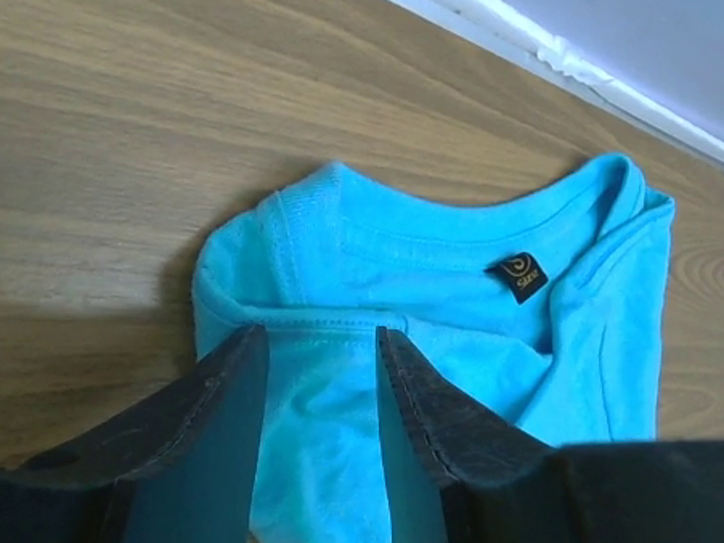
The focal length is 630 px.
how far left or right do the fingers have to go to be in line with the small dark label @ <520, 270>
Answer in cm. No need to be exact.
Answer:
Right 7 centimetres
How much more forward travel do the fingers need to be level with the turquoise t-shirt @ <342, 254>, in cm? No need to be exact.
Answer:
3 centimetres
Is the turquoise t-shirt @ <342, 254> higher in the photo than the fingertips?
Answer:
Yes
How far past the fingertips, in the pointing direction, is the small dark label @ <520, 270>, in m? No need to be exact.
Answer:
0.06 metres
